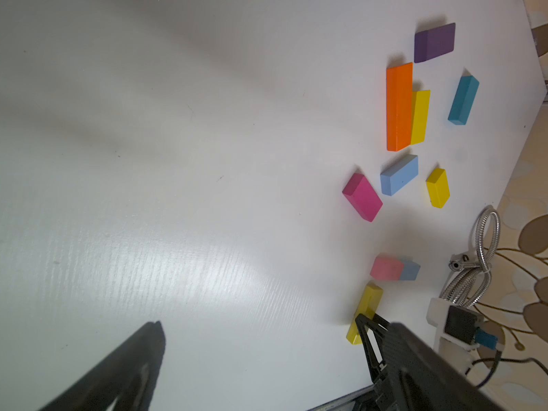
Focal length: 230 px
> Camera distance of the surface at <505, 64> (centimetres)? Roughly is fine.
40 cm
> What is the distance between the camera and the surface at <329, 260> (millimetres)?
294 mm
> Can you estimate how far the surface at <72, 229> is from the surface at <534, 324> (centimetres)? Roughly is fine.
89 cm
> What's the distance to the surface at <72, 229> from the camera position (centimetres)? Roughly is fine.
15 cm
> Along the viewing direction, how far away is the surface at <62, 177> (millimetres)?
143 mm
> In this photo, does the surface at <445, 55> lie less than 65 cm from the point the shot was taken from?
yes
